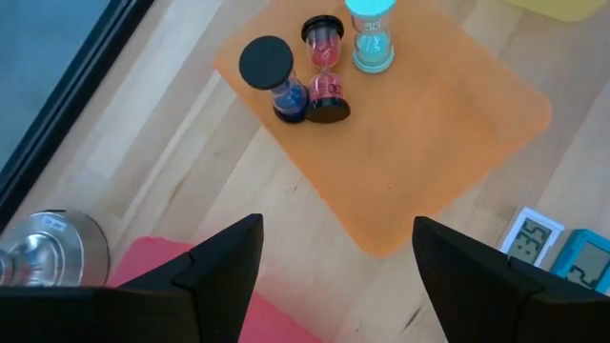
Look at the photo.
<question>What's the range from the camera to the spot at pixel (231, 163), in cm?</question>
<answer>35.5</answer>
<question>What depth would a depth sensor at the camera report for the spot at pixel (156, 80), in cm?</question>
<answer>39.8</answer>
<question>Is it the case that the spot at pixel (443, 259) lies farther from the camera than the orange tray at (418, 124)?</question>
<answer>no</answer>
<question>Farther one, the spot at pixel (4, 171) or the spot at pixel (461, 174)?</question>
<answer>spot at pixel (4, 171)</answer>
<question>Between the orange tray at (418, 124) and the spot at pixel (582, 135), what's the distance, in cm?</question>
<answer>14.7</answer>
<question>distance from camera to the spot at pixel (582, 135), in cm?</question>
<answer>28.5</answer>
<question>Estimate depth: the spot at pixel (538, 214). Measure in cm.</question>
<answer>26.8</answer>
